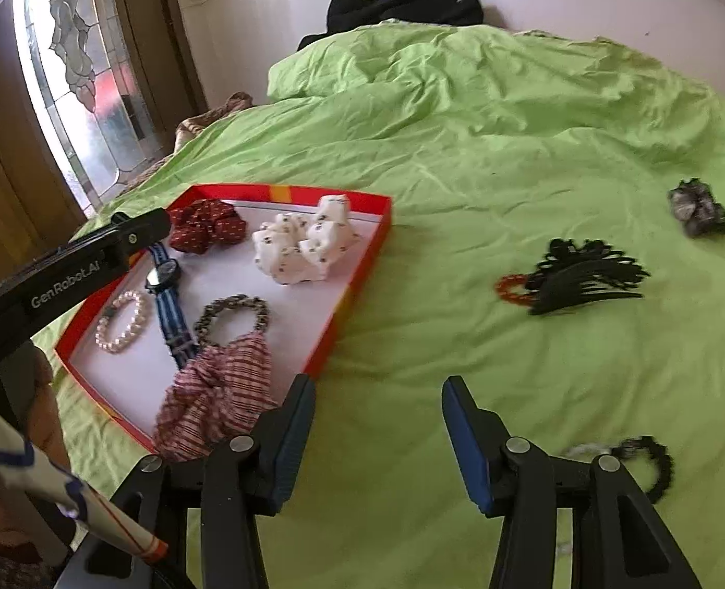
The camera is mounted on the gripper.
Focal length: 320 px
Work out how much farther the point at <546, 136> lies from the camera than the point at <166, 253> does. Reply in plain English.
It's 3.2 inches deeper.
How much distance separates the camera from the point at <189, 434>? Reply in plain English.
The camera is 5.5 inches from the point at <189, 434>.
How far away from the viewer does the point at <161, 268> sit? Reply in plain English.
Its depth is about 10.8 inches.
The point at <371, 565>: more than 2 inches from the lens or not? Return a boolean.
True
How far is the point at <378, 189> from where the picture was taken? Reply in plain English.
13.5 inches, roughly.
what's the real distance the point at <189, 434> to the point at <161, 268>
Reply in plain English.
Best guess: 7.9 inches.
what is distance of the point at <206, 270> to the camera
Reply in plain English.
I'd estimate 10.9 inches.
